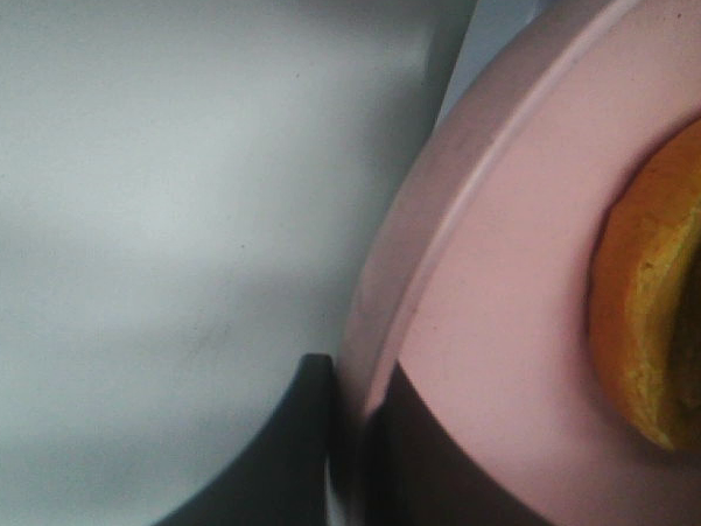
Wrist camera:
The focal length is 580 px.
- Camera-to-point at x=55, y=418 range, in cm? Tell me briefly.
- The depth at the point at x=55, y=418 is 18.1cm.
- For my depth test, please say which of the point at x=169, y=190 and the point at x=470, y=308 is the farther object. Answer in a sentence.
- In terms of distance to the camera, between the point at x=169, y=190 and the point at x=470, y=308 the larger belongs to the point at x=169, y=190.
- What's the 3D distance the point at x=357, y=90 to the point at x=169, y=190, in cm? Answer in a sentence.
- The direct distance between the point at x=357, y=90 and the point at x=169, y=190 works out to 8.3cm.
